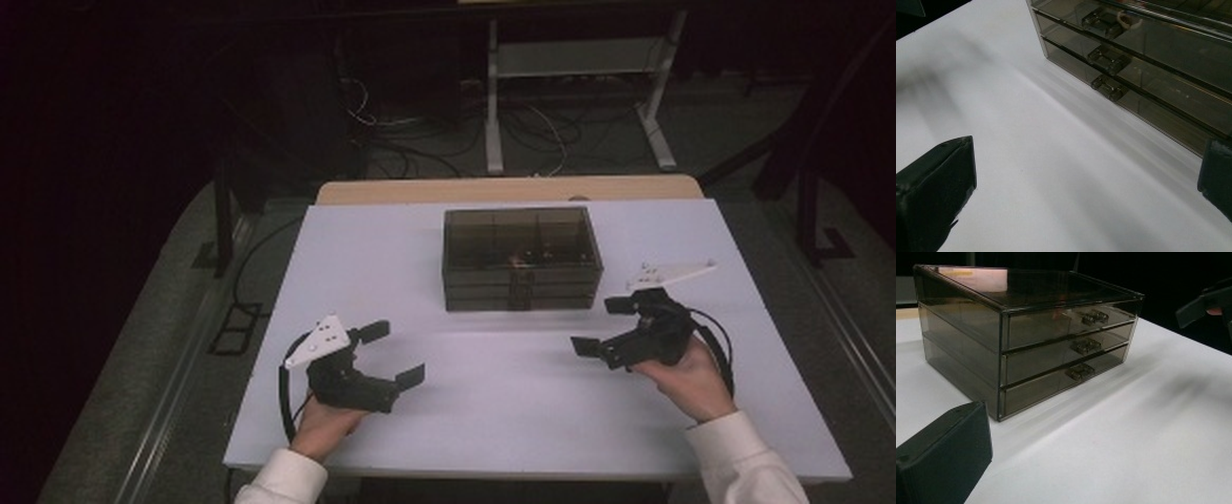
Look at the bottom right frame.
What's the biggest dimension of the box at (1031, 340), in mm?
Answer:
Around 257mm, longest side.
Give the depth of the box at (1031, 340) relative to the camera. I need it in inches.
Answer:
It's roughly 8.6in from the lens.
